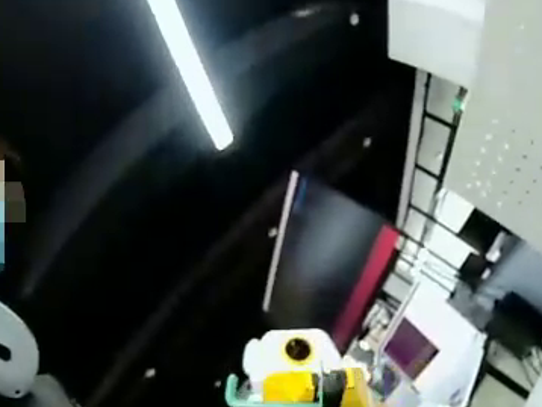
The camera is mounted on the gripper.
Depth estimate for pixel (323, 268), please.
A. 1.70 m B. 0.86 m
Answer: B
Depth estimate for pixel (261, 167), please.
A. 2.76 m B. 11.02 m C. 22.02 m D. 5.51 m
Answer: A
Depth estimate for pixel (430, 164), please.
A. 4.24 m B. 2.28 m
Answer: A
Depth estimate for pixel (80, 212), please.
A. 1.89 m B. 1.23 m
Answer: A
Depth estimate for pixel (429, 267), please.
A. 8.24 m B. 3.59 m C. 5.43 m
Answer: C
